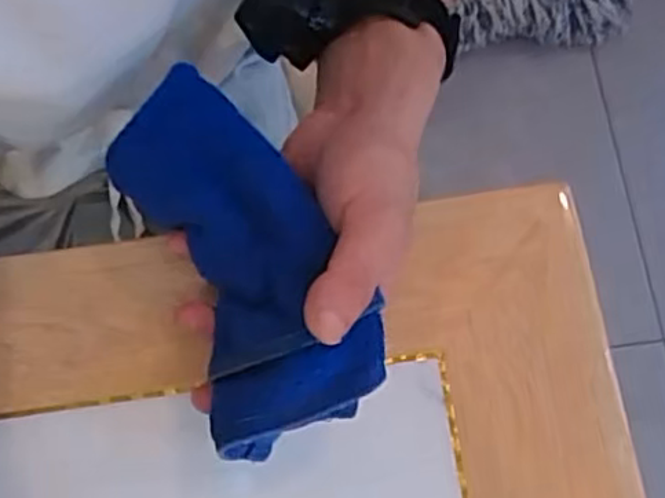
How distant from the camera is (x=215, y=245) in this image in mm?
338

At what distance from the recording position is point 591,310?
392 millimetres

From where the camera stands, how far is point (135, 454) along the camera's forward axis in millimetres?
380

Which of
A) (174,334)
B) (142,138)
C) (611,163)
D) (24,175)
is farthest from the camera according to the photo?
(611,163)

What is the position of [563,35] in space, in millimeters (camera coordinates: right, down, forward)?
(342, -317, 1195)

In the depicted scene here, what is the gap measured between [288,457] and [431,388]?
7.6cm

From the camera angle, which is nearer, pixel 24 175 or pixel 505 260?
pixel 505 260

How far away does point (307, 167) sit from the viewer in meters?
0.352

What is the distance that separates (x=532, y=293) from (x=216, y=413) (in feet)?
0.544

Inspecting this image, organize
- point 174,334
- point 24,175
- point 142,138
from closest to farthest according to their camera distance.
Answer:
1. point 142,138
2. point 174,334
3. point 24,175

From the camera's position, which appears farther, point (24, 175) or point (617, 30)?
point (617, 30)

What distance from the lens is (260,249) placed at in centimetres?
32.3

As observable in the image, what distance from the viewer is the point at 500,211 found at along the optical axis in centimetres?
40.6

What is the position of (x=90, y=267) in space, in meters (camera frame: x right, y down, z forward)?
(-0.122, 0.009, 0.400)

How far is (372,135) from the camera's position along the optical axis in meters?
0.329

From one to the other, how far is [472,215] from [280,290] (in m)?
0.131

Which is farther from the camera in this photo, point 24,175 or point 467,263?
point 24,175

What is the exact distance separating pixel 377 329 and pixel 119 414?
0.477 ft

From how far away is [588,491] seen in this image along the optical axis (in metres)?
0.370

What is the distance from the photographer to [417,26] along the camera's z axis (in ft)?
1.242

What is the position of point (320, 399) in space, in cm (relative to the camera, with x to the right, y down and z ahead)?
(-0.5, 5.9, 31.4)

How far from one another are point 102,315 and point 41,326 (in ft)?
0.101

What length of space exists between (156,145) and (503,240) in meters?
0.177
